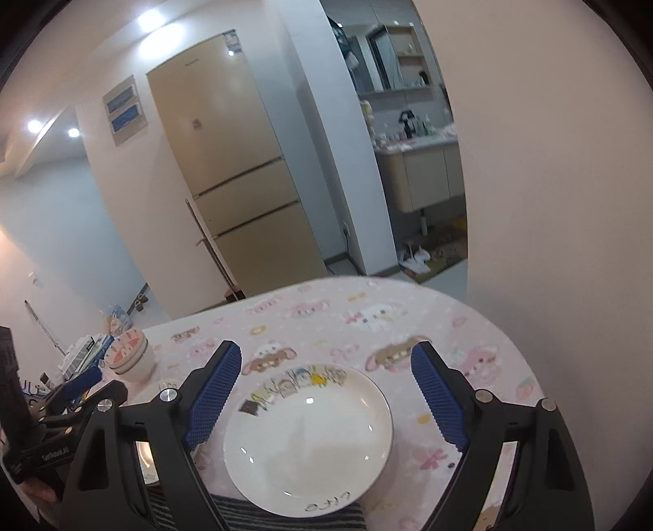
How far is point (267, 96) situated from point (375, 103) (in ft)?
2.490

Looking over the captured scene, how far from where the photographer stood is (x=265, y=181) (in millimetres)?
1167

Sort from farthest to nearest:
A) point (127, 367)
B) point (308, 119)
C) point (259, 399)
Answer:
point (308, 119), point (127, 367), point (259, 399)

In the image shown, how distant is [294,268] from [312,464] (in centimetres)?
123.9

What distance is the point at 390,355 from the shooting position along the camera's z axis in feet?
1.086

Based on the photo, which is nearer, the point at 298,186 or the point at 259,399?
the point at 259,399

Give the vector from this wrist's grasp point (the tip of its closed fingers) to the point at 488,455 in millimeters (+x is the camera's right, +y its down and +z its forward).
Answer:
(42, 12, -86)

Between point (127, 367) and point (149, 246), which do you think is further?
point (149, 246)

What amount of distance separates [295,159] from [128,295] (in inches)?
117.13

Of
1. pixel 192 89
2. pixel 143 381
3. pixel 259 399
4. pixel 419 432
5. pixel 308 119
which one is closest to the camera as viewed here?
pixel 419 432

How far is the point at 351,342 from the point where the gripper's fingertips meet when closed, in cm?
25.8

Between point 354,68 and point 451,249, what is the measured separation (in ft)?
4.910

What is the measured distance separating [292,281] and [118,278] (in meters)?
2.842

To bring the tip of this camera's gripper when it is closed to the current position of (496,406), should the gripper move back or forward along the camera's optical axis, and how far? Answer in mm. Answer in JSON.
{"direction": "back", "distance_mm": 68}

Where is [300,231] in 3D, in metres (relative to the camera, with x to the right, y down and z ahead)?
(-0.135, -0.236, 1.331)

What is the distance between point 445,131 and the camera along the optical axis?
54.72 inches

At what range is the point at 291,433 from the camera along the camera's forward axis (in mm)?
268

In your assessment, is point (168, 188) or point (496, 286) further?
point (168, 188)

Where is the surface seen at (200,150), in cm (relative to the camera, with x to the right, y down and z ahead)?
(-62.3, -61.7, 101.7)

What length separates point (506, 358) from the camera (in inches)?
9.97

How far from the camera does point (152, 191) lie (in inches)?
56.43

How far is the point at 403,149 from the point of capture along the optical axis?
1.257 metres

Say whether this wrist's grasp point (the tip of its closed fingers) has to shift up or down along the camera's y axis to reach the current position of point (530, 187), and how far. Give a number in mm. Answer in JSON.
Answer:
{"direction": "up", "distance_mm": 163}

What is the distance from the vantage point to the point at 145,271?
1697 millimetres

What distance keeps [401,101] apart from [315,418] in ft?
6.524

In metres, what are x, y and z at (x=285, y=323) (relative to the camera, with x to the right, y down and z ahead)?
(-0.075, 0.089, 0.460)

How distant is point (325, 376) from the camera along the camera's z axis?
12.24 inches
